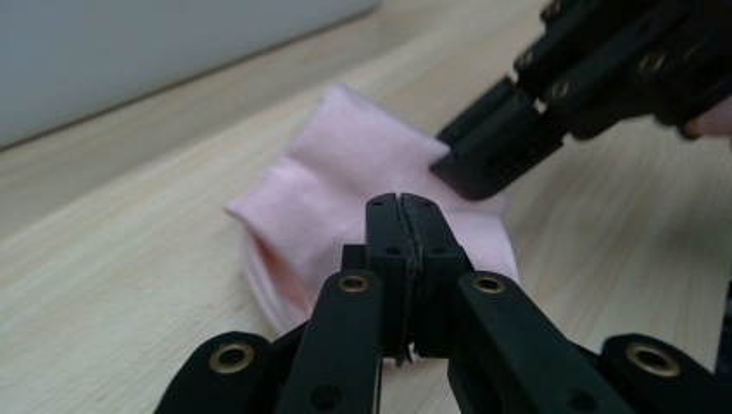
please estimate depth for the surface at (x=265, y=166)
~0.173 m.
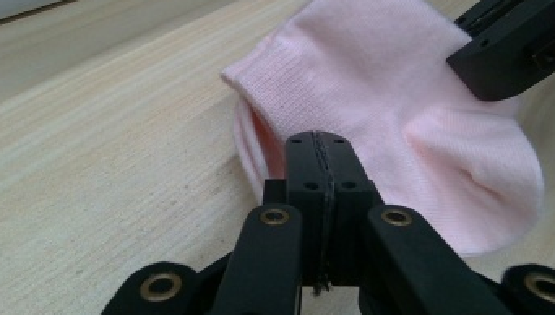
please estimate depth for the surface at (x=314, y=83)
~0.098 m.
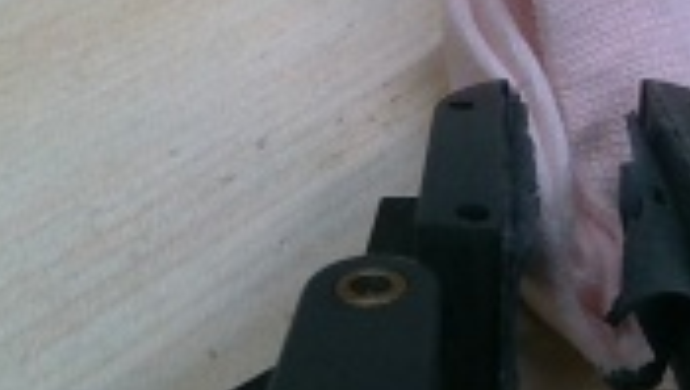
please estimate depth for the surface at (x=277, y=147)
~0.121 m.
